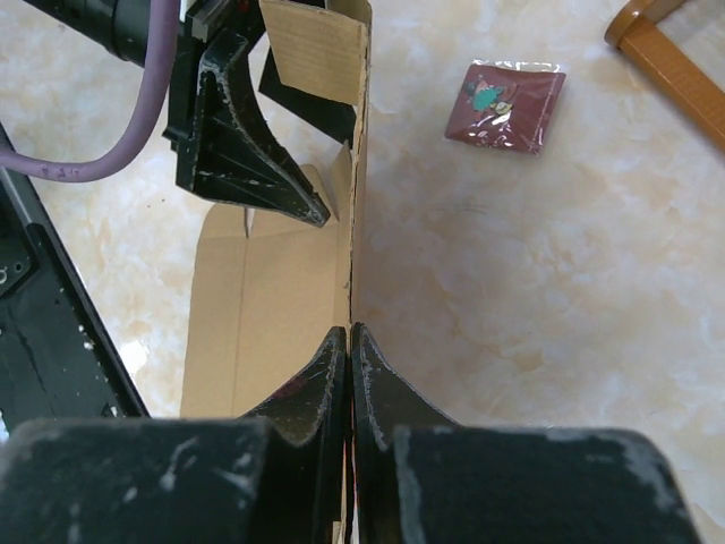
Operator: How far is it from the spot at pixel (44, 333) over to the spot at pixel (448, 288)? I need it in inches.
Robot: About 14.7 inches
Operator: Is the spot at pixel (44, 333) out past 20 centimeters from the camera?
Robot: Yes
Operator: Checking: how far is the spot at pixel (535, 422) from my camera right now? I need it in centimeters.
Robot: About 29.4 centimeters
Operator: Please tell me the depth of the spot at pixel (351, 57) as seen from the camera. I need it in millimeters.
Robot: About 153 millimeters
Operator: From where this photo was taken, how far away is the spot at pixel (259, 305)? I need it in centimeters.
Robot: About 35.0 centimeters
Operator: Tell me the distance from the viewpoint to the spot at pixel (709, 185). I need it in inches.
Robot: About 11.1 inches
